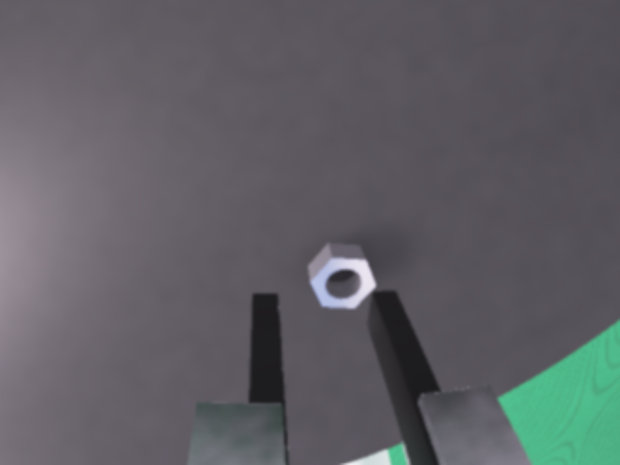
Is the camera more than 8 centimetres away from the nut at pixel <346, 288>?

Yes.

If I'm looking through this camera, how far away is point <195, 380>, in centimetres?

22.7 centimetres.

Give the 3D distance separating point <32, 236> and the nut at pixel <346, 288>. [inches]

6.1 inches.

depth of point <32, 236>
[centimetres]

17.7 centimetres.

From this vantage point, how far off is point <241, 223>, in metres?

0.184 metres.

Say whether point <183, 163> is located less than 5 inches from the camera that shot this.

No.

